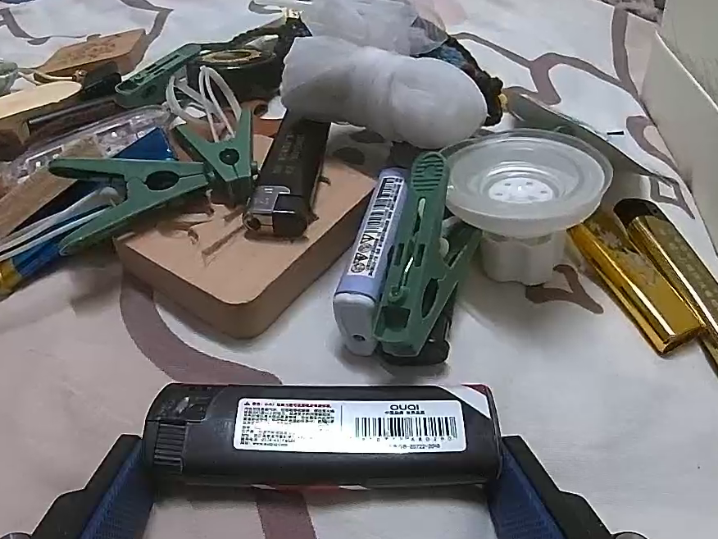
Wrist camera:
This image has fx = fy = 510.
<question>Determine the physical width of the barcode label at pixel (370,427). Report lengths in mm. Digits only.</question>
<answer>12</answer>
<question>I need the length of the barcode label at pixel (370,427). Report lengths in mm. Digits only.</question>
<answer>50</answer>
